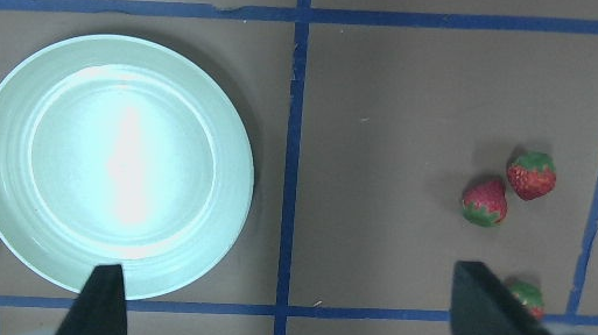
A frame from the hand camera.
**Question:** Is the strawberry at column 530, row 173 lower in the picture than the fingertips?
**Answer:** no

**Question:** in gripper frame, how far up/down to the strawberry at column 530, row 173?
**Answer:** down by 1.2 in

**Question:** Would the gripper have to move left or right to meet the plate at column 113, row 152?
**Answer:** left

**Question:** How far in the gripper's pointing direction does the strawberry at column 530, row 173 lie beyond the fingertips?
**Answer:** 9.1 in

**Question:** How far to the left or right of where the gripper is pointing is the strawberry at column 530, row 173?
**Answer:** right by 7.2 in

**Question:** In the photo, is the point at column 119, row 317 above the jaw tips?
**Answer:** no

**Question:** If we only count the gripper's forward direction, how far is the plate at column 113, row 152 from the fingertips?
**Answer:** 9.5 in

